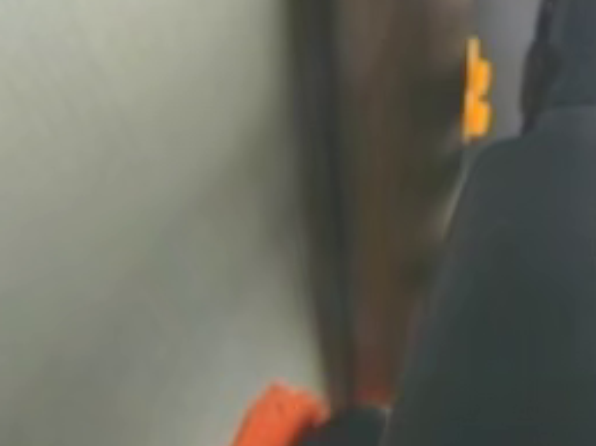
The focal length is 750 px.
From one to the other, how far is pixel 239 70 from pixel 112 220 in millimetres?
32

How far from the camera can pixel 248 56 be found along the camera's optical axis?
0.123 m

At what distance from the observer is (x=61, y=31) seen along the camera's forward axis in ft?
0.292

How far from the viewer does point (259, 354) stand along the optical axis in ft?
0.496

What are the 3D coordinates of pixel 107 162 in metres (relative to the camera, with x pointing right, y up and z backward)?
(-0.023, 0.008, -0.101)

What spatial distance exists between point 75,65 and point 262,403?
8.6 centimetres

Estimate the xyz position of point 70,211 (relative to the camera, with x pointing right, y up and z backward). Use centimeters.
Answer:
(-2.6, 0.2, -9.8)

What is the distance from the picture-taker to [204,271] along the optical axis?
0.127 metres

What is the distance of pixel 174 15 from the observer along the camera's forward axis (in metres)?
0.105

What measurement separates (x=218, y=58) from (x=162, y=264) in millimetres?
31

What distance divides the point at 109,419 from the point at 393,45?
68 millimetres

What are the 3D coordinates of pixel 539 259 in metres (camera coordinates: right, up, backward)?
(0.021, -0.003, -0.064)

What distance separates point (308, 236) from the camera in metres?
0.158

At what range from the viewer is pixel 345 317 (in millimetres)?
187

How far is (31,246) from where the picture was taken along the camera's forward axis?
93mm

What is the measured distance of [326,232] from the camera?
16.6 centimetres
